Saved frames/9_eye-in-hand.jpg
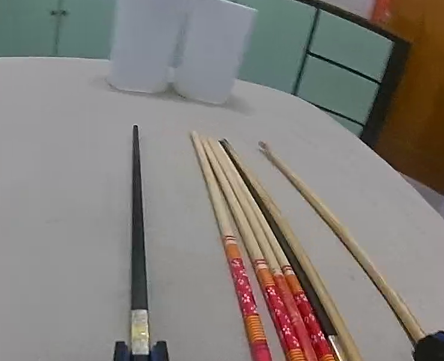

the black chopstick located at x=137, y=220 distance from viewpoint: 7.2 inches
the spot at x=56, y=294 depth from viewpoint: 5.2 inches
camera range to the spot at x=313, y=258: 8.1 inches
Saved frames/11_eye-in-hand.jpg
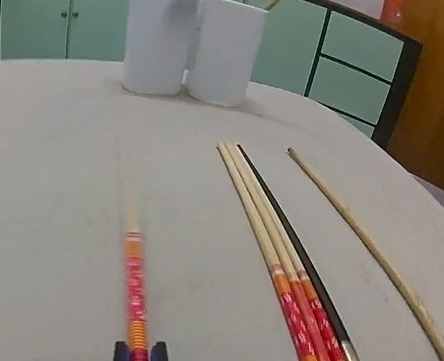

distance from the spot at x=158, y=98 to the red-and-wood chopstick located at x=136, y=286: 11.1 inches
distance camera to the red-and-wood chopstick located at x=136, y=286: 5.7 inches
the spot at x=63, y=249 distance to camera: 6.2 inches
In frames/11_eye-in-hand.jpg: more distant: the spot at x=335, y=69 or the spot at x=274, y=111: The spot at x=335, y=69
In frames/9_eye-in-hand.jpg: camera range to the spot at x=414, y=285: 8.6 inches
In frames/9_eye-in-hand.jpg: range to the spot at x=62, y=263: 5.8 inches
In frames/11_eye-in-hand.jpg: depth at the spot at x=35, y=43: 68.0 inches
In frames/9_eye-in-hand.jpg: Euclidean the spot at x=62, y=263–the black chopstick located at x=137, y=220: 1.9 inches
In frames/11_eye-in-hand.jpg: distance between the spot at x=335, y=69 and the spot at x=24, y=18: 62.1 inches
